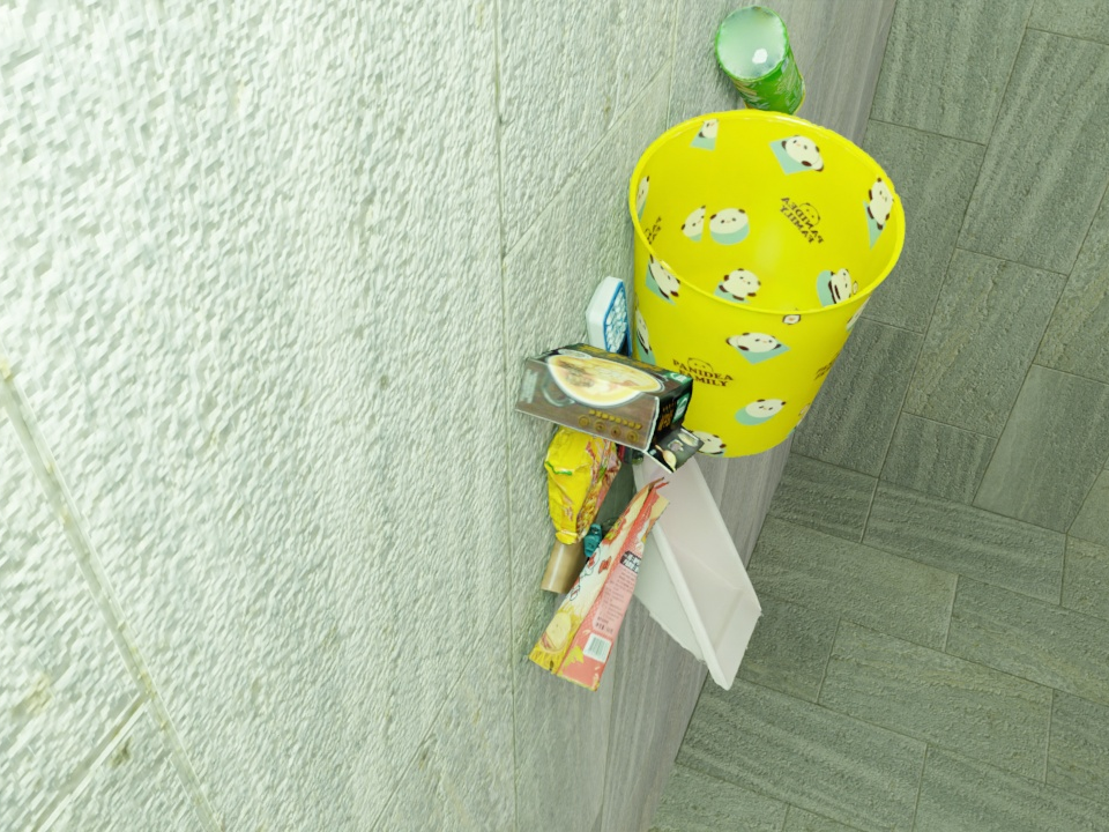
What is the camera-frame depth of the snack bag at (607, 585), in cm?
101.1
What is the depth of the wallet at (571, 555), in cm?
102.7
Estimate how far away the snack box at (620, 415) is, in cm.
79.9
